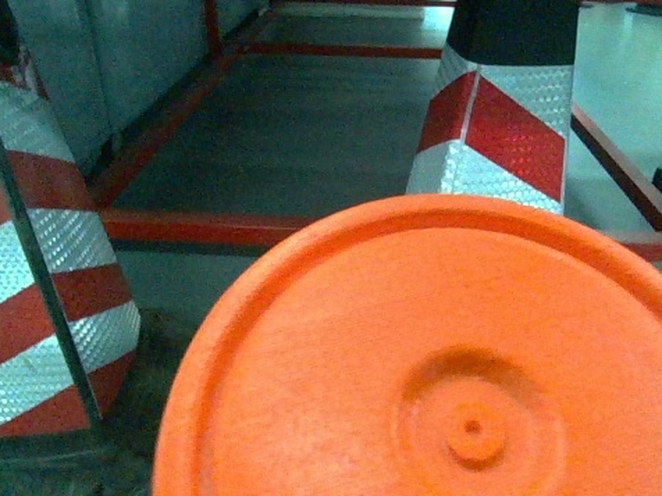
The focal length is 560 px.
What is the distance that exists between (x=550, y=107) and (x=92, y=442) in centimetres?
62.7

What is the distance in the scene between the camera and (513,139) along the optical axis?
0.538 metres

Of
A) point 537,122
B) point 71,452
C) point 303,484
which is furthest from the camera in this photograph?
point 71,452

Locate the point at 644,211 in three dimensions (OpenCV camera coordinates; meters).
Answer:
(0.630, -0.073, 1.101)

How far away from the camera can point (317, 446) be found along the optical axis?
0.092 metres

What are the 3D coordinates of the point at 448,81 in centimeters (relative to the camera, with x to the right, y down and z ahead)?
(11.7, -16.8, 55.5)

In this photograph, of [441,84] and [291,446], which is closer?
[291,446]

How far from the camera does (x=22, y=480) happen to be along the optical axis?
2.140 ft

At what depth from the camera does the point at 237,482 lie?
89 mm

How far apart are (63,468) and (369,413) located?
68.7cm

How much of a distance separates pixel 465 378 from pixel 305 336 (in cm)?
2.9

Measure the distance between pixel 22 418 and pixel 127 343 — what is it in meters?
0.145

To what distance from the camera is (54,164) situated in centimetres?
59.9

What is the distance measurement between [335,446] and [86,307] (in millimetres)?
623

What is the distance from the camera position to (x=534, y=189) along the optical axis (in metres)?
0.563

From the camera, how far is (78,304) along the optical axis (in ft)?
2.071

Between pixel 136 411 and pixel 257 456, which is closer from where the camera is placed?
pixel 257 456

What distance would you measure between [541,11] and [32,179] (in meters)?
0.508

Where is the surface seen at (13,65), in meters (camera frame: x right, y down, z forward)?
(-0.299, -0.172, 0.535)

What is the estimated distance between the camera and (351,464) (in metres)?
0.090

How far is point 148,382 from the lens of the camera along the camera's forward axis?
30.37 inches

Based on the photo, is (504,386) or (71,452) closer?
(504,386)

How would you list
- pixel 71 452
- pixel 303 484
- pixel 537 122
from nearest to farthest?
pixel 303 484, pixel 537 122, pixel 71 452
